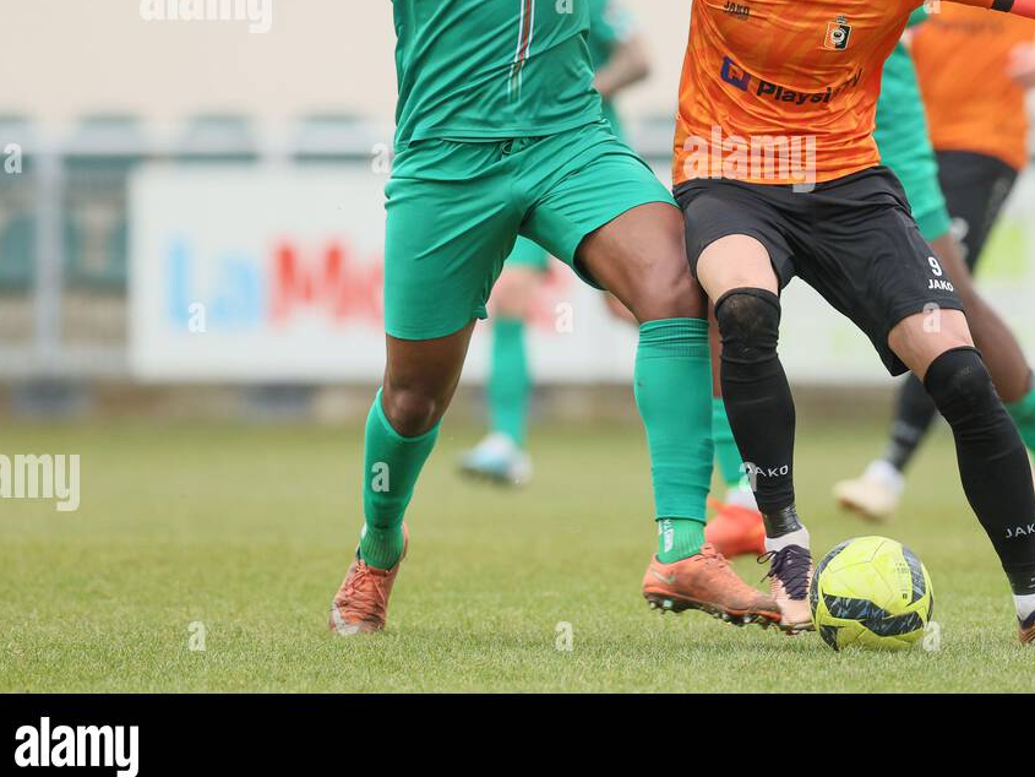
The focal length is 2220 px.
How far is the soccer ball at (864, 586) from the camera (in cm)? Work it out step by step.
Endpoints: (810, 596), (933, 596)
Real span ≈ 31.7 cm
Span in pixels = 933 − 810 = 123 px
Depth = focal length × real span ÷ span in pixels = 2220 × 31.7 ÷ 123 = 572.1 cm
